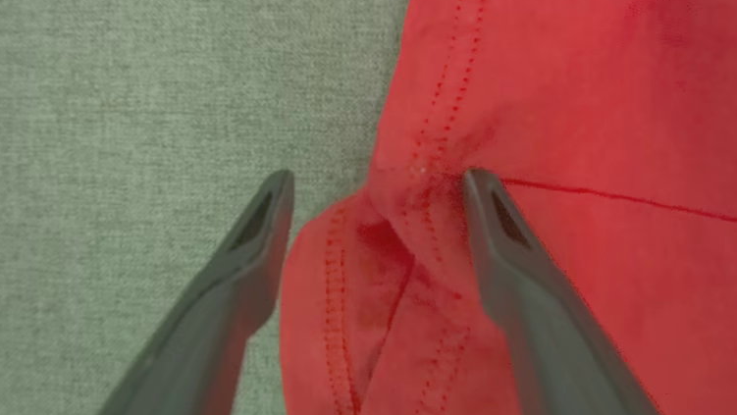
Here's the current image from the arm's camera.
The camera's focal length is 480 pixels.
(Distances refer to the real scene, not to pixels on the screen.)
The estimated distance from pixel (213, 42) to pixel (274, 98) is 2.2 cm.
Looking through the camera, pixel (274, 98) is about 12.1 cm away.
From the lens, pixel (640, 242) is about 13.5 cm away.
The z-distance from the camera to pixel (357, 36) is 12.2 cm.
